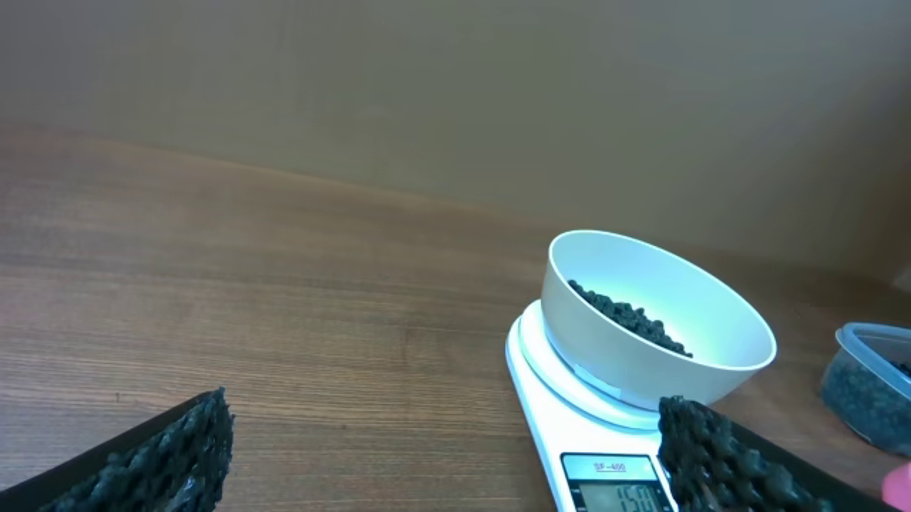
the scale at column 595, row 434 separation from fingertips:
9.6 in
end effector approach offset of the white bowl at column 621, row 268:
11.7 in
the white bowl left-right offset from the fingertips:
Right by 5.8 in
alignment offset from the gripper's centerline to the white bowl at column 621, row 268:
Right by 5.8 in and down by 4.7 in
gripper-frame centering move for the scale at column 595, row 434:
Right by 3.6 in and down by 6.6 in
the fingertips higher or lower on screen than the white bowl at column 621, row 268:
Lower
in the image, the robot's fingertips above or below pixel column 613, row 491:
Above
